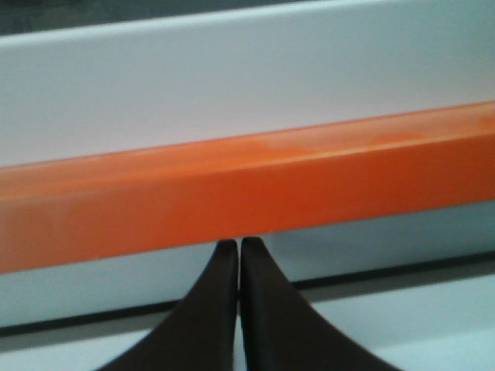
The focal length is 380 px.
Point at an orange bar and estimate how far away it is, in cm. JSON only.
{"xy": [91, 208], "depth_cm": 10.2}
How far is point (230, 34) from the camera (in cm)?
11.0
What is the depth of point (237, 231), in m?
0.107
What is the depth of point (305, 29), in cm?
11.2
